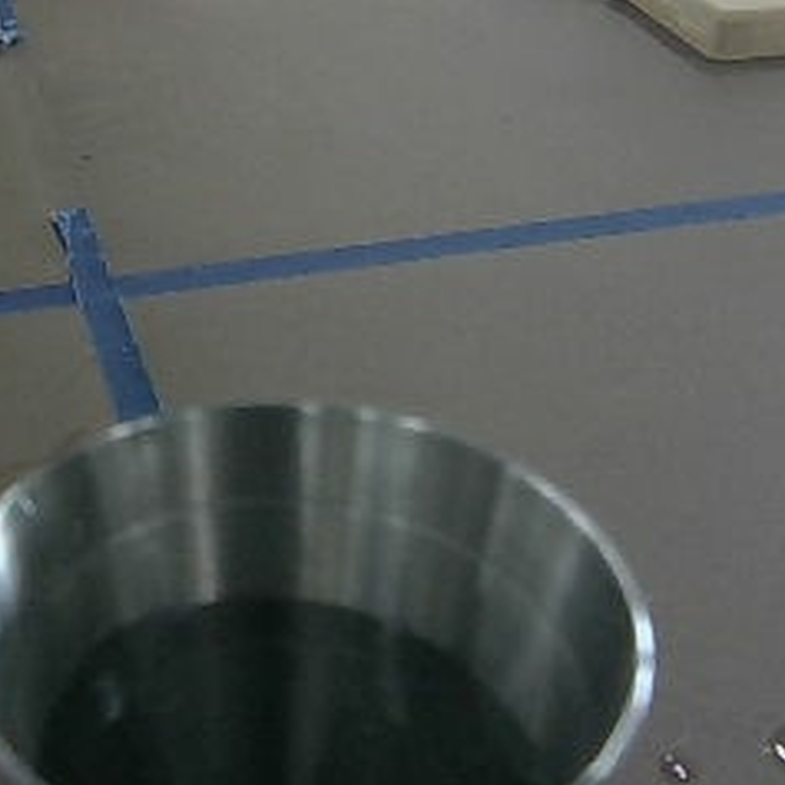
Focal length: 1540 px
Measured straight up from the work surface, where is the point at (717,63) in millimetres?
approx. 0 mm

